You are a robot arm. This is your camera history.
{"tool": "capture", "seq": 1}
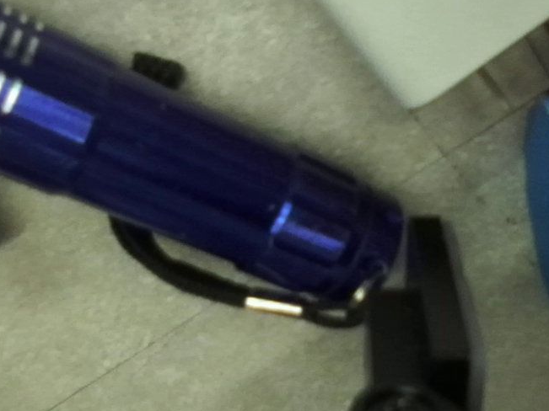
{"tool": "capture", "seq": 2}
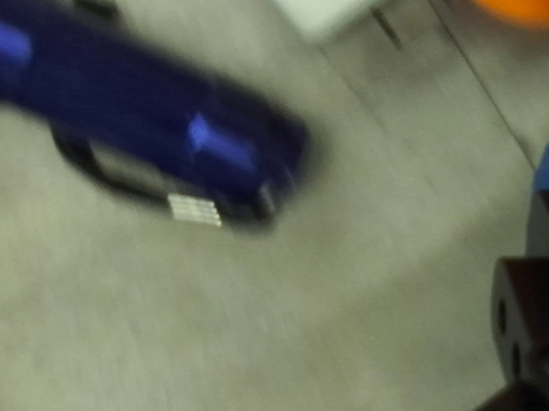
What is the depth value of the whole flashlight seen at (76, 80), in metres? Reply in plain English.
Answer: Close to 0.168 m.
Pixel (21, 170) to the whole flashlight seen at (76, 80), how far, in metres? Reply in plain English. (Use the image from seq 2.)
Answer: Somewhere around 0.045 m.
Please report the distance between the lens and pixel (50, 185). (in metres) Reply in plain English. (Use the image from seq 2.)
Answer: 0.209 m, roughly.
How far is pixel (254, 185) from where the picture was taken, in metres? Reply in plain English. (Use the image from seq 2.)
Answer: The depth is 0.183 m.
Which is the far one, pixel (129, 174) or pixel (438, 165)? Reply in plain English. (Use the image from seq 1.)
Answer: Pixel (438, 165) is the farther one.
